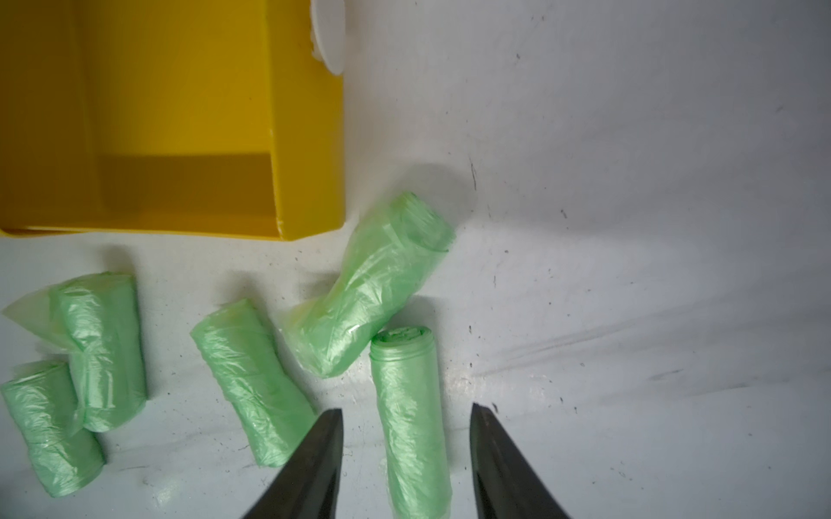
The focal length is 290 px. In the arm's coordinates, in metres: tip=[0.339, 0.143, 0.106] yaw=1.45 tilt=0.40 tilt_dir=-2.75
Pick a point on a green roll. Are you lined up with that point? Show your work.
Green roll: pixel (402, 350)
Where the gripper would land: (433, 339)
Offset right in the picture: about -0.016 m
Offset up in the picture: about -0.003 m
Picture right, in the arm's axes = (cos(yaw), sin(yaw)) = (cos(1.45), sin(1.45)) = (0.121, 0.993)
Picture up, in the arm's axes = (-sin(yaw), cos(yaw)) = (-0.993, 0.121)
Move = offset right * picture right + offset up * picture up = -0.016 * (0.121, 0.993) + (-0.003) * (-0.993, 0.121) = (0.001, -0.016) m
Goal = tip + move = (0.339, 0.143) + (0.001, -0.016) = (0.340, 0.127) m
Distance to move = sqrt(0.001^2 + (-0.016)^2) = 0.016 m
Lined up (within 0.02 m)? 0.016 < 0.02, so yes
